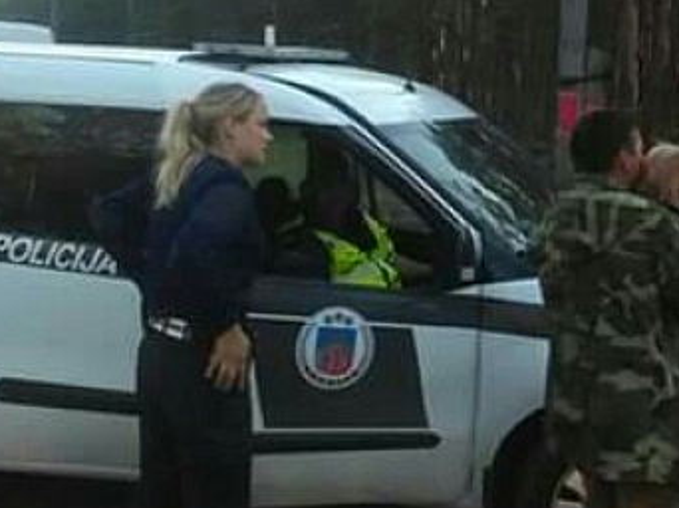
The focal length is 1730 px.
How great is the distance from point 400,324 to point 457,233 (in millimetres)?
396

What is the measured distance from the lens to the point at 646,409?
191 inches

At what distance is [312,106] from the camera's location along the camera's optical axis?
6621 millimetres

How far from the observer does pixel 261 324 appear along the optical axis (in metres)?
6.39

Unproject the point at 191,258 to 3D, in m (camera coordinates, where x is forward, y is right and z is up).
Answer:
(4.95, -0.42, -0.01)

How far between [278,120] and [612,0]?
1719 inches

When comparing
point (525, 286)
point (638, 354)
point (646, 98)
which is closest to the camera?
point (638, 354)

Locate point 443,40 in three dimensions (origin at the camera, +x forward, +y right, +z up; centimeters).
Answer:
(5831, 349, 714)

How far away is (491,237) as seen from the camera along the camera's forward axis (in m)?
6.38

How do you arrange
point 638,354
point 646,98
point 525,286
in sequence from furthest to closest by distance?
1. point 646,98
2. point 525,286
3. point 638,354

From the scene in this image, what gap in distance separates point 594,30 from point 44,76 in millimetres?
41673

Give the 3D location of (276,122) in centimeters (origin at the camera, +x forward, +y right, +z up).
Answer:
(661, -24, 50)

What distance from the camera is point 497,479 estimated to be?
6.38 metres

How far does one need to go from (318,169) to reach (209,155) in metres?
1.55

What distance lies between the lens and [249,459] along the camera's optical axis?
17.1ft

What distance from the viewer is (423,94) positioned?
7364mm

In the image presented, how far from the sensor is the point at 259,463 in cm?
647

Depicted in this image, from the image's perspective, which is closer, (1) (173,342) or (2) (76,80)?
(1) (173,342)

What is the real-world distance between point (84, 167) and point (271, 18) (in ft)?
195

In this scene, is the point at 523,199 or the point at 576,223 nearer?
the point at 576,223

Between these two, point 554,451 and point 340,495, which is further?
point 340,495

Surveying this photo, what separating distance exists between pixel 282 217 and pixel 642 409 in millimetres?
2142

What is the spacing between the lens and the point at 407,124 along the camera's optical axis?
678 cm
